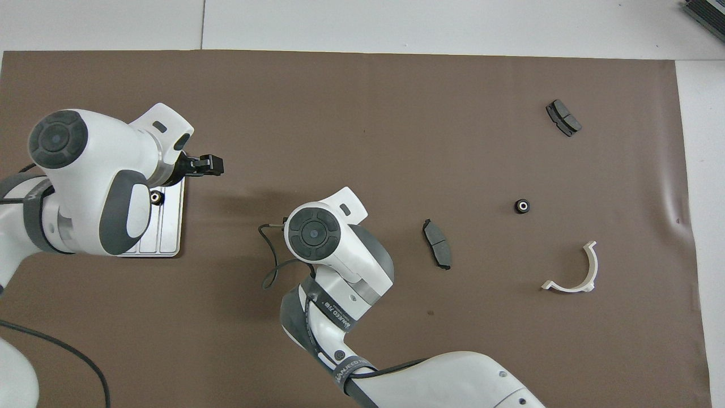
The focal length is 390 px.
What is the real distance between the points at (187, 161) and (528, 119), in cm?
74.1
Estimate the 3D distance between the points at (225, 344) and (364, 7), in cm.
84.9
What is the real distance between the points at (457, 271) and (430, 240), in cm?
9.1
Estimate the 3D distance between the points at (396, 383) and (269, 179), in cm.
57.7
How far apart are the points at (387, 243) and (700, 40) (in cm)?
91.0
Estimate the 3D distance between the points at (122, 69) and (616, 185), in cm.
119.0
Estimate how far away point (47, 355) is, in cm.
82.1
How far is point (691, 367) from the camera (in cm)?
84.0
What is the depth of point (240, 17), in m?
0.942
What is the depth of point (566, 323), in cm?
85.1
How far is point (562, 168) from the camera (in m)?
0.893
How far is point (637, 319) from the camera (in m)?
0.852
